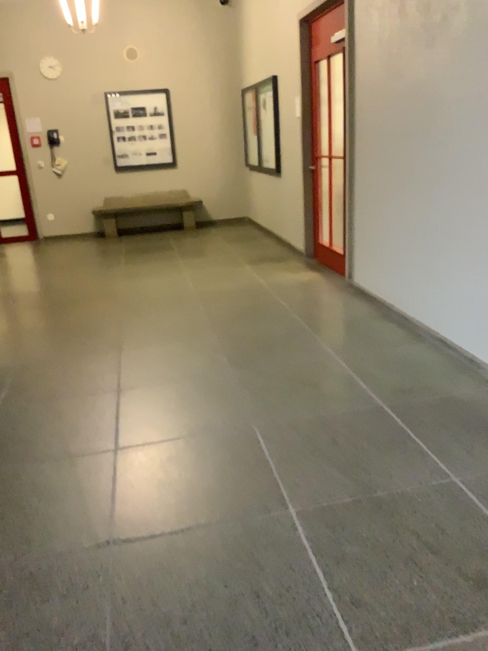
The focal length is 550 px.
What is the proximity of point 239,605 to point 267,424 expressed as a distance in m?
1.11

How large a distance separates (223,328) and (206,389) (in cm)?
102

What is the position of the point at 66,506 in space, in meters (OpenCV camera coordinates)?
(-0.73, 0.77, 2.25)

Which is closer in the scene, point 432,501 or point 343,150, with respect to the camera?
point 432,501

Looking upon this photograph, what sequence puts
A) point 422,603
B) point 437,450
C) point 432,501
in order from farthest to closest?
point 437,450, point 432,501, point 422,603

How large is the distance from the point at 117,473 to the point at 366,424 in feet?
3.95

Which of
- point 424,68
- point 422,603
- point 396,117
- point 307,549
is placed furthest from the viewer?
point 396,117

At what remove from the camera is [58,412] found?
304 centimetres

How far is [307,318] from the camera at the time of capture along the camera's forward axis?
14.0 ft

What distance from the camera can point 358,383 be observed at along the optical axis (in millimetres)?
3115

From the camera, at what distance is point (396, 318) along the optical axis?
13.4 ft

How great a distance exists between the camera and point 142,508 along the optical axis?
7.21 feet

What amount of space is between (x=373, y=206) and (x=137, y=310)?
7.03ft

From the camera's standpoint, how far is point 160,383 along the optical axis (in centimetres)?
328

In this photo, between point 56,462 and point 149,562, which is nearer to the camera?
point 149,562

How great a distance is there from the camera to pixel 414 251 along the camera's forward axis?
3.75 metres

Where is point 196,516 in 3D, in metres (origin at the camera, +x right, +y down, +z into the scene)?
(-0.18, 0.77, 2.13)

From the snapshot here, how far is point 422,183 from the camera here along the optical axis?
3.52 metres

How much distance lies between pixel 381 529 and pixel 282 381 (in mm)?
1314

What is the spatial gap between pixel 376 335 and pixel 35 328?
2684 millimetres

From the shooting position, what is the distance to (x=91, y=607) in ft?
5.72

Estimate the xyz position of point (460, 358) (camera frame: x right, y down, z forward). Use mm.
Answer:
(1303, 241, 3279)

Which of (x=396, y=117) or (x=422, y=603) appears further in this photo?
(x=396, y=117)
